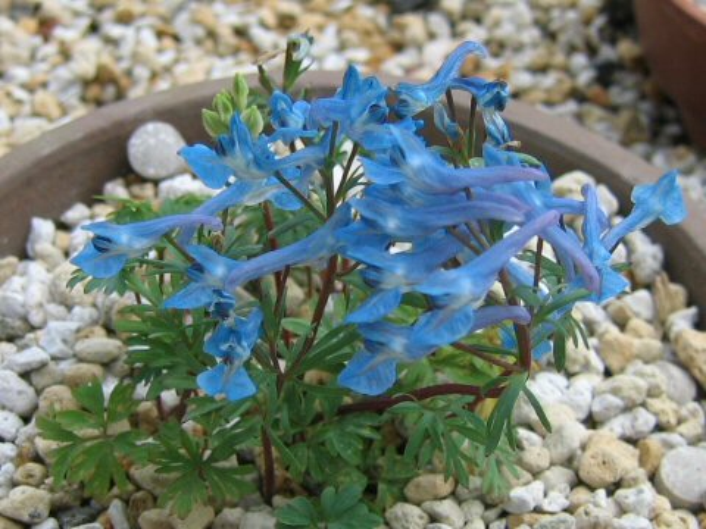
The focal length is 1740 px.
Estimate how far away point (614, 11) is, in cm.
43.0
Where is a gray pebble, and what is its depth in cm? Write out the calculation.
Pixel: (156, 150)
Endpoints: (144, 124), (166, 177)
Size in the image = √((166 - 144)² + (177 - 124)²) = 57 px
True size ≈ 1.1 cm
Distance from the camera = focal length × true size / size in the image = 1740 × 1.1 / 57 = 33.6 cm
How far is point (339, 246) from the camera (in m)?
0.227
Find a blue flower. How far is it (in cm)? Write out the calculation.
Pixel: (436, 169)
Endpoints: (364, 159), (547, 178)
Size in the image = √((547 - 364)² + (178 - 159)²) = 184 px
True size ≈ 2.4 cm
Distance from the camera = focal length × true size / size in the image = 1740 × 2.4 / 184 = 22.7 cm
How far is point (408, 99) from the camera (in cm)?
23.6
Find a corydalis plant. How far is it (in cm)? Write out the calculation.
Pixel: (361, 279)
Endpoints: (122, 328), (683, 204)
Size in the image = √((683 - 122)² + (328 - 204)²) = 575 px
True size ≈ 7.9 cm
Distance from the camera = focal length × true size / size in the image = 1740 × 7.9 / 575 = 23.9 cm
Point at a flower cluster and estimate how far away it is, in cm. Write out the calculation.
Pixel: (387, 228)
Endpoints: (74, 259), (683, 215)
Size in the image = √((683 - 74)² + (259 - 215)²) = 611 px
True size ≈ 8.0 cm
Distance from the camera = focal length × true size / size in the image = 1740 × 8.0 / 611 = 22.8 cm
